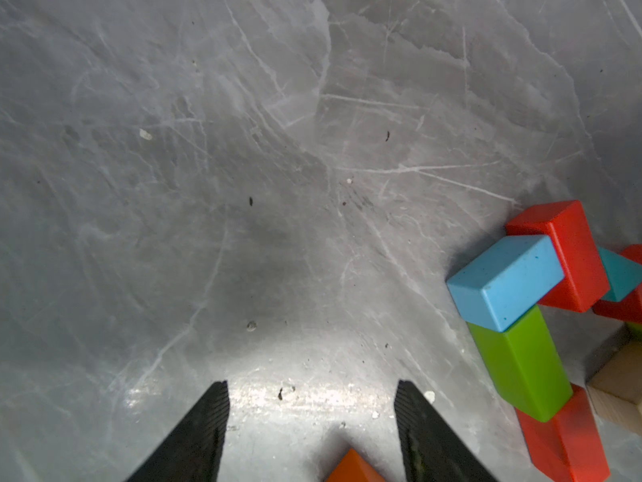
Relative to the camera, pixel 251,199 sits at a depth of 14.5 centimeters.
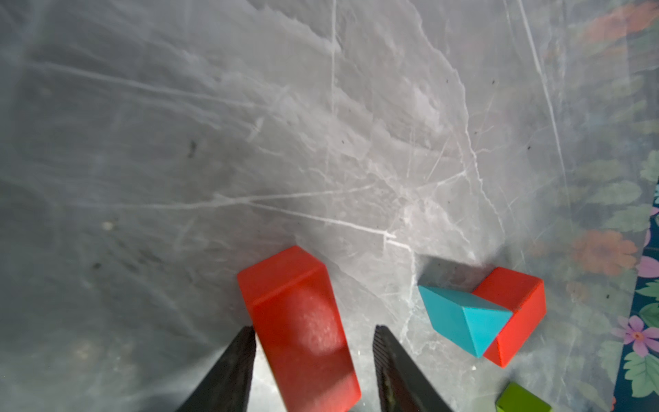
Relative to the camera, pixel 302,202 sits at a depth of 10.8 centimeters.
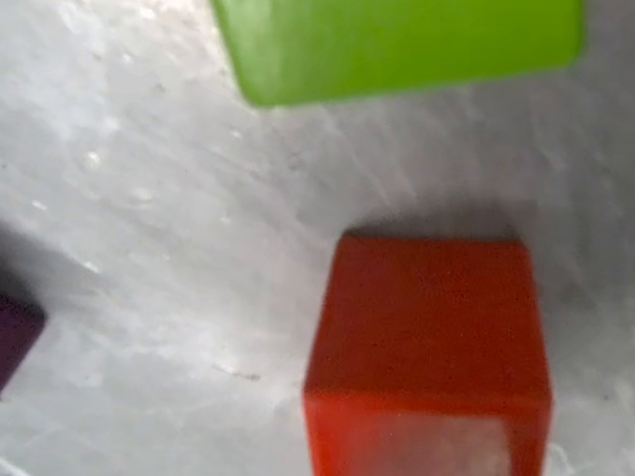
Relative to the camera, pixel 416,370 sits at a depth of 7.4 centimeters.
